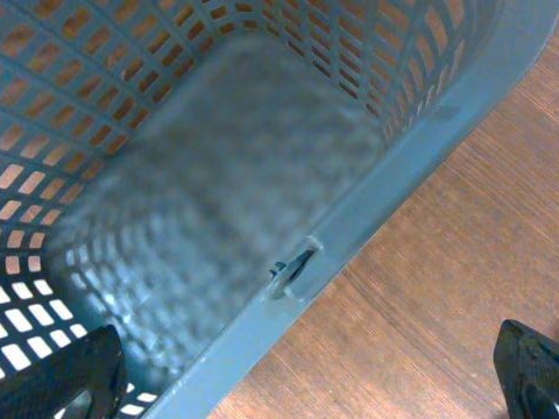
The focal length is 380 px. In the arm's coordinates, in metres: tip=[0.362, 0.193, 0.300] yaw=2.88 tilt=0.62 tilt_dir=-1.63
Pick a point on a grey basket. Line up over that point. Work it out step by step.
Grey basket: pixel (61, 70)
Spot straight below the gripper: (354, 287)
Error right in the picture ≈ -0.231 m
Error up in the picture ≈ 0.178 m
Picture right, in the arm's axes = (cos(yaw), sin(yaw)) = (cos(2.88), sin(2.88)) = (-0.966, 0.259)
Picture up, in the arm's axes = (-sin(yaw), cos(yaw)) = (-0.259, -0.966)
Move = error right · picture right + error up · picture up = -0.231 · (-0.966, 0.259) + 0.178 · (-0.259, -0.966) = (0.177, -0.232) m
Goal = tip + move = (0.362, 0.193) + (0.177, -0.232) = (0.539, -0.039) m
Length of the move = √(0.177² + (-0.232)²) = 0.292 m
Lined up already (within 0.02 m)? 0.292 ≥ 0.02, so no
